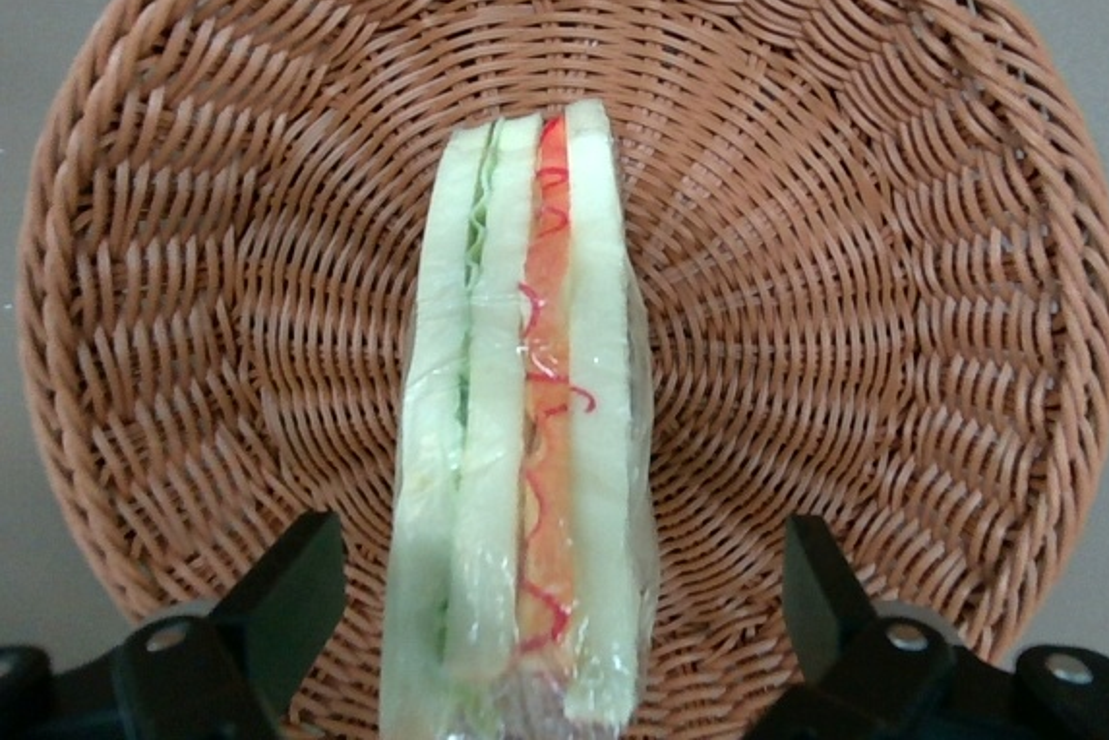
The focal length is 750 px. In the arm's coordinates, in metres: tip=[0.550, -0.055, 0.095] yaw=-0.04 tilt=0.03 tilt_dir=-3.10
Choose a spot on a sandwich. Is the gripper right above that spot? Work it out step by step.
Sandwich: pixel (525, 452)
Going straight down, the gripper lands at: (568, 525)
Offset right in the image: about -0.007 m
Offset up in the image: about 0.020 m
Image right, in the arm's axes = (cos(yaw), sin(yaw)) = (cos(-0.04), sin(-0.04)) = (0.999, -0.040)
Image up, in the arm's axes = (-sin(yaw), cos(yaw)) = (0.040, 0.999)
Move = offset right * image right + offset up * image up = -0.007 * (0.999, -0.040) + 0.020 * (0.040, 0.999) = (-0.006, 0.020) m
Goal = tip + move = (0.550, -0.055) + (-0.006, 0.020) = (0.544, -0.035) m
Length of the move = sqrt((-0.006)^2 + 0.020^2) = 0.021 m
Lined up (within 0.02 m)? 0.021 >= 0.02, so no
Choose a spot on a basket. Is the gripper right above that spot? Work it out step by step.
Basket: pixel (871, 198)
Going straight down, the gripper lands at: (568, 525)
Offset right in the image: about 0.086 m
Offset up in the image: about 0.066 m
Image right, in the arm's axes = (cos(yaw), sin(yaw)) = (cos(-0.04), sin(-0.04)) = (0.999, -0.040)
Image up, in the arm's axes = (-sin(yaw), cos(yaw)) = (0.040, 0.999)
Move = offset right * image right + offset up * image up = 0.086 * (0.999, -0.040) + 0.066 * (0.040, 0.999) = (0.089, 0.062) m
Goal = tip + move = (0.550, -0.055) + (0.089, 0.062) = (0.639, 0.007) m
Length of the move = sqrt(0.089^2 + 0.062^2) = 0.108 m
Lined up (within 0.02 m)? 0.108 >= 0.02, so no
